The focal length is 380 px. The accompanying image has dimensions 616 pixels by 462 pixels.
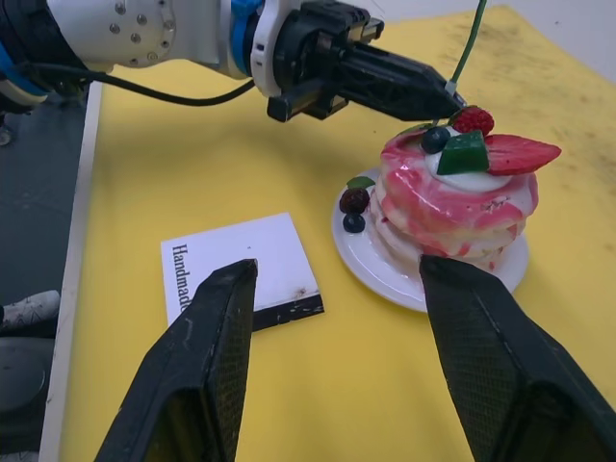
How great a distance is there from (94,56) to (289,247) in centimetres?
17.4

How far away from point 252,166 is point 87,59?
0.128 meters

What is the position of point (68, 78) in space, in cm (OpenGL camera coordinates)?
(-15.4, 9.9, -23.9)

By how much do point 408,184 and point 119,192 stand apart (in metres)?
0.211

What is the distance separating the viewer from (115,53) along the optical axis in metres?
0.236

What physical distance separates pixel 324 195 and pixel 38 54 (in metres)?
0.199

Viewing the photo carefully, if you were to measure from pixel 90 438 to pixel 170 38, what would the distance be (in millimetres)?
232

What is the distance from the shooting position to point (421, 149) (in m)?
0.203

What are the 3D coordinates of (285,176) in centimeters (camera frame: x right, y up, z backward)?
(-1.7, 4.1, -28.6)

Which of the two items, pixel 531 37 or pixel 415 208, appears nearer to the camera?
pixel 415 208

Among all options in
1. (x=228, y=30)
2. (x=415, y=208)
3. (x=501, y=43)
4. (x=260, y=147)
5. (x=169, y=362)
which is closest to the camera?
(x=169, y=362)

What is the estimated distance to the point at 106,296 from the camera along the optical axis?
222 mm

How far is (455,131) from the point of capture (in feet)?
0.643

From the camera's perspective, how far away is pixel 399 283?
213mm

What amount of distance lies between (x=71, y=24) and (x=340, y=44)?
6.21 inches

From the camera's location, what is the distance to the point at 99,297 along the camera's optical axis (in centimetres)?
22.2

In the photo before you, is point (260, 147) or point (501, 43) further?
point (501, 43)

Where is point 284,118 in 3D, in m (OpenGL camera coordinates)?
(-0.012, 0.061, -0.202)

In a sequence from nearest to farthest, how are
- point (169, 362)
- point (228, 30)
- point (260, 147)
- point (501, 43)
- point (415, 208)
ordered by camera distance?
1. point (169, 362)
2. point (415, 208)
3. point (228, 30)
4. point (260, 147)
5. point (501, 43)

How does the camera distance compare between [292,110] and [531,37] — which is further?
[531,37]

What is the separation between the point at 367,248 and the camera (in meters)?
0.227

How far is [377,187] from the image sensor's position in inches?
8.54

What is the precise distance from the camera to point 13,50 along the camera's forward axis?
22.0 centimetres
